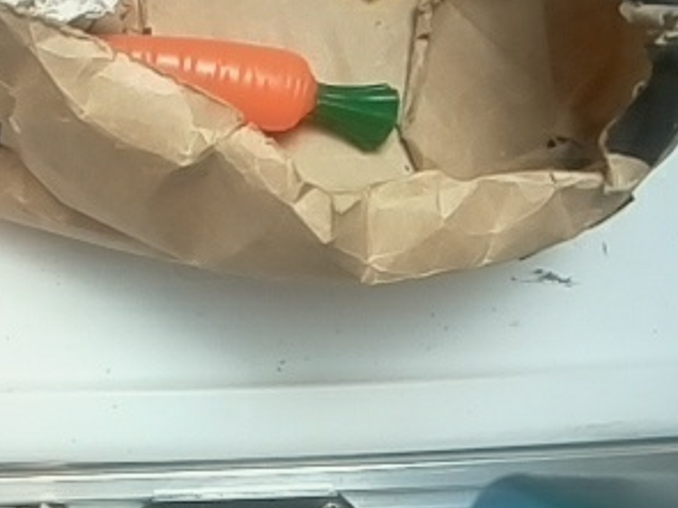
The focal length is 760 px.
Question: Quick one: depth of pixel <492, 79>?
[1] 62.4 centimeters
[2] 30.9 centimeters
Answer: 2

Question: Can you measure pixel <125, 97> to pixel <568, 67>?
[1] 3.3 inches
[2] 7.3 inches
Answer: 2

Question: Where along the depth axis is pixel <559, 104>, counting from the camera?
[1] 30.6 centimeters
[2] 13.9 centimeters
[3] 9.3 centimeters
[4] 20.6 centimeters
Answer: 1

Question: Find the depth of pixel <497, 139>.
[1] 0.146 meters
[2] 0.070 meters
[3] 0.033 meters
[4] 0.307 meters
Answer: 4

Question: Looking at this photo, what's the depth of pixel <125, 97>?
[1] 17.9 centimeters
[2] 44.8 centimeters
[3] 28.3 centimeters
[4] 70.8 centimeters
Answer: 1

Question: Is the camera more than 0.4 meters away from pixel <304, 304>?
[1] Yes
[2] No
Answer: 2

